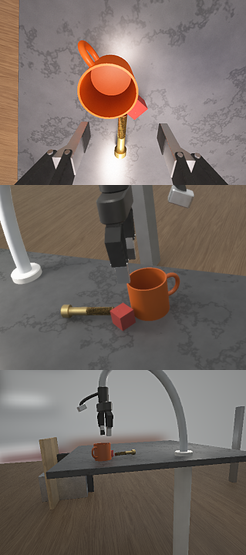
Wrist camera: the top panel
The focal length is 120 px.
Along its own axes, the gripper should go toward the bolt by 7 millimetres to the left and 109 millimetres down.
To center on the block, the arm must translate right.
Only counting the approach direction, the block is forward of the fingertip plane by 87 millimetres.
Depth-wise, along the approach, the bolt lies in front of the fingers by 99 millimetres.
